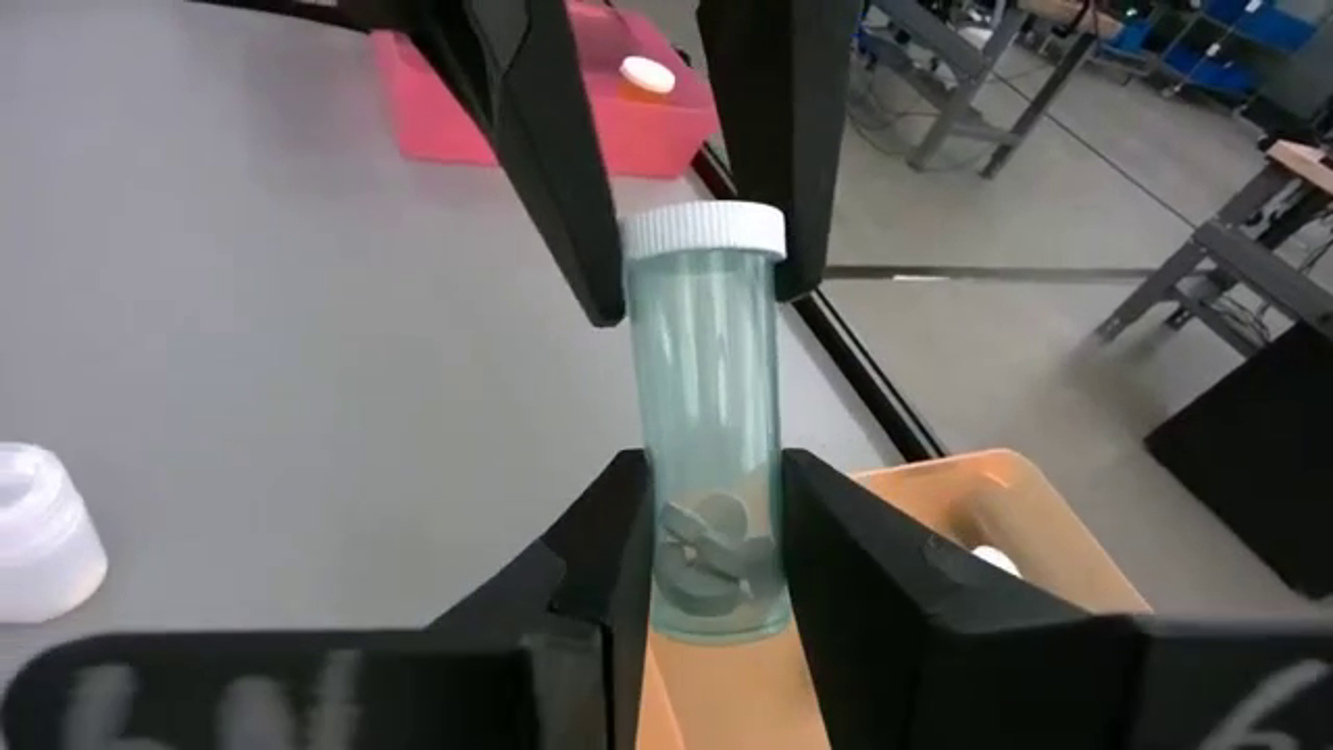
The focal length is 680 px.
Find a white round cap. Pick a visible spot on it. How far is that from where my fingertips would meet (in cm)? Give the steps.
Where the fingertips would meet: at (735, 493), depth ≈ 10.9 cm
White round cap: at (646, 71), depth ≈ 55.9 cm
Forward = object depth − fingertip depth = 55.9 − 10.9 = 45.0 cm
Right of the fingertips ≈ -2.9 cm
Down from the fingertips ≈ -27.0 cm
Straight-line distance = √(forward² + right² + down²) = √(45.0² + (-2.9)² + (-27.0)²) = 52.6 cm
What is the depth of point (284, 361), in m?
0.345
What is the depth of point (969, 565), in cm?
7.0
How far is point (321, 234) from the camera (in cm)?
41.6
